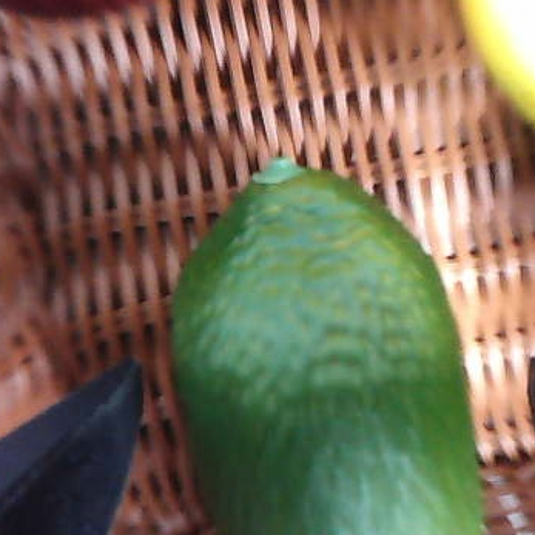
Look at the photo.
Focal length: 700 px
The gap between the jaw tips and the wicker basket @ [37, 168] is about 8 centimetres.
